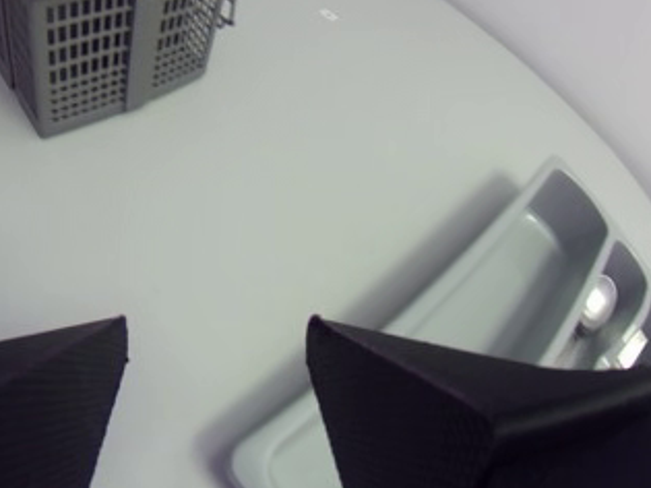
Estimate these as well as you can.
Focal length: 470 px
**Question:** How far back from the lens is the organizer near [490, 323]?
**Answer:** 0.327 m.

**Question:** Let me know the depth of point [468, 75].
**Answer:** 0.515 m.

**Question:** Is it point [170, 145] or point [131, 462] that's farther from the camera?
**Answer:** Point [170, 145].

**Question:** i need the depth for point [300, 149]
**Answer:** 0.346 m.

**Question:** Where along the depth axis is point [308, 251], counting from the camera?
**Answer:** 0.300 m.

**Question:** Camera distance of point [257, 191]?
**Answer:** 0.311 m.

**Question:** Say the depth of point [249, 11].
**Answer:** 0.428 m.

